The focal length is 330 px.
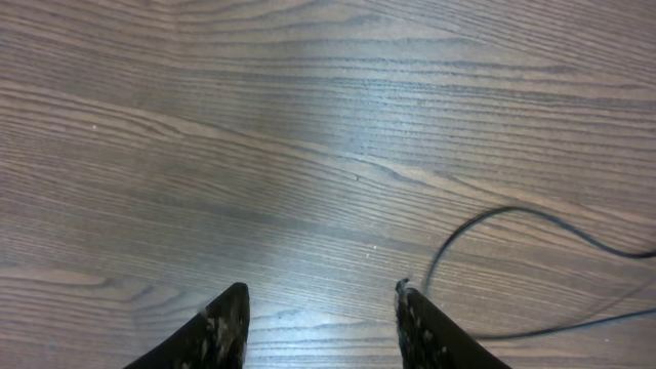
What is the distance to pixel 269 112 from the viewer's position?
0.29m

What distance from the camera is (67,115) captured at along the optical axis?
27.9 cm

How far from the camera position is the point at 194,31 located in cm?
27.3

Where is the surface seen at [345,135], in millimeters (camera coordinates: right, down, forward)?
(15, -44, 299)

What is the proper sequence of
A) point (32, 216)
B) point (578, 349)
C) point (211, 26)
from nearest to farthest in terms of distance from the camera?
point (211, 26)
point (32, 216)
point (578, 349)

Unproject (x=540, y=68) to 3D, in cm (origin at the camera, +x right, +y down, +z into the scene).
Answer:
(19.2, -10.6, 29.8)

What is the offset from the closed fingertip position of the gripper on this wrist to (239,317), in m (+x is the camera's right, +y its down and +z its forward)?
(-0.022, 0.000, -0.010)

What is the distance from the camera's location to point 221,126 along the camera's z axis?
0.29 m

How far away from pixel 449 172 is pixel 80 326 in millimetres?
382

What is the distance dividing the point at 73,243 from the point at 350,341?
0.28 m

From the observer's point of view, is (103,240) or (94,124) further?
(103,240)

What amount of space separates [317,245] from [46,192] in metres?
0.24

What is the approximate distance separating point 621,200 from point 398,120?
244 mm

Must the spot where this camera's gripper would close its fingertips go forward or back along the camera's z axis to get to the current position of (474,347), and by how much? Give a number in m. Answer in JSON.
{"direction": "back", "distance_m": 0.034}

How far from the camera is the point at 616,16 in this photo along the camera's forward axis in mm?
294

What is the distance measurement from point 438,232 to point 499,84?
0.15 metres

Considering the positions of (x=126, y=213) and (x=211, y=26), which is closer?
(x=211, y=26)

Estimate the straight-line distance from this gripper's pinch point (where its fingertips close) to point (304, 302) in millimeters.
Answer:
249

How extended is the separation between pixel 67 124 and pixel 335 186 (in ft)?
0.78

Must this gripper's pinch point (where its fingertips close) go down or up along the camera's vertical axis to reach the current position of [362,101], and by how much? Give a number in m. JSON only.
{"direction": "up", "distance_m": 0.107}

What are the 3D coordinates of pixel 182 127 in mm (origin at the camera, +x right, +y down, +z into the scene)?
(-126, -50, 288)

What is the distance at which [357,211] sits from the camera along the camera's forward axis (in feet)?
1.03

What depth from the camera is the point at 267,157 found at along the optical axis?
298 millimetres

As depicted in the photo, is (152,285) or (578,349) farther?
(578,349)

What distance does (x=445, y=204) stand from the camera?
1.044 feet

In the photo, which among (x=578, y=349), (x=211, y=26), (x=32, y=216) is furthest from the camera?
(x=578, y=349)

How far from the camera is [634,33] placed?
298 millimetres
